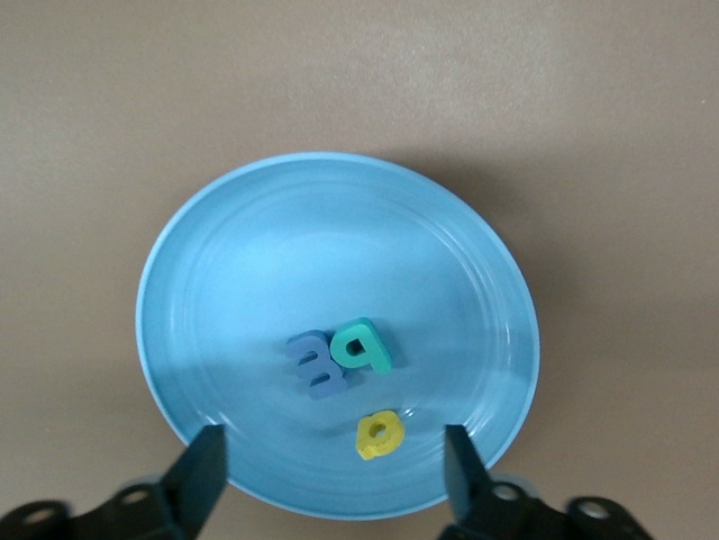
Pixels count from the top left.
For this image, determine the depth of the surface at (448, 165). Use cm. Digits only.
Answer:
19.9
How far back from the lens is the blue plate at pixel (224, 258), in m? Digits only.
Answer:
0.218
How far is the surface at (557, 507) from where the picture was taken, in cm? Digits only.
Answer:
24.9
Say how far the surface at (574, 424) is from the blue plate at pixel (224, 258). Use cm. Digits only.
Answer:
20.4
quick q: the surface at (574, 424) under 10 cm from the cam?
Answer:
Nope.
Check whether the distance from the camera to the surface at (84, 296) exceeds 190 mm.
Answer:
Yep.
